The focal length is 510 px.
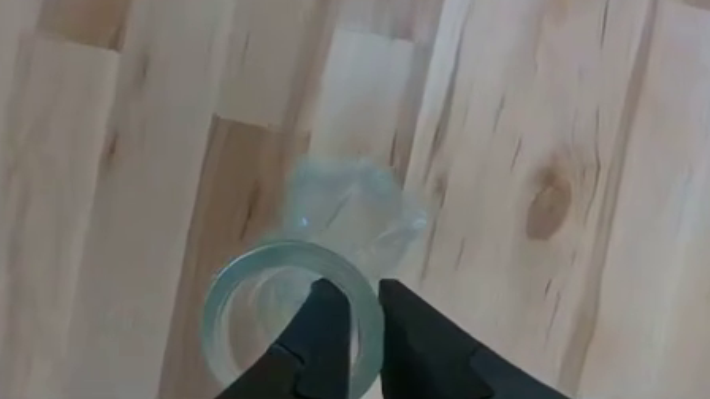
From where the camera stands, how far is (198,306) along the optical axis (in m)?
0.22

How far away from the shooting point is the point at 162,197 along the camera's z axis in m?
0.22

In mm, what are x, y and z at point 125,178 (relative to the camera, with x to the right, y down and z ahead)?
(-100, -9, 218)

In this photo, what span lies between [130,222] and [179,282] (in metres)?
0.03

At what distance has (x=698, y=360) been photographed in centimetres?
24.2

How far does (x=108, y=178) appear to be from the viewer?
218 mm

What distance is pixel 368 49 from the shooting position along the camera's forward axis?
22.6 centimetres

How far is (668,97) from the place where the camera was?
23.7cm

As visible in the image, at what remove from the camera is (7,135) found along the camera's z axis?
0.21 meters

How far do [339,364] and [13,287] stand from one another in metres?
0.21

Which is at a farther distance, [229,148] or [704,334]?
[704,334]

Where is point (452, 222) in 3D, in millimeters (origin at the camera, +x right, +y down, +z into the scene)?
(43, 10, 231)

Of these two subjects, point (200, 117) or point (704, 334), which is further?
point (704, 334)

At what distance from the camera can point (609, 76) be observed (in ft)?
0.77

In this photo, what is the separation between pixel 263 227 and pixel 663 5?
0.660 feet

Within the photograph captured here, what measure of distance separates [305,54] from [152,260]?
0.11 m

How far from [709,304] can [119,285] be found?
267 millimetres

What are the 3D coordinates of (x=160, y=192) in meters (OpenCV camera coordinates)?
(-0.085, -0.003, 0.220)

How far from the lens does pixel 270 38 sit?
0.22 metres

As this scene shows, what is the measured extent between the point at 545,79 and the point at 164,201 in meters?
0.18
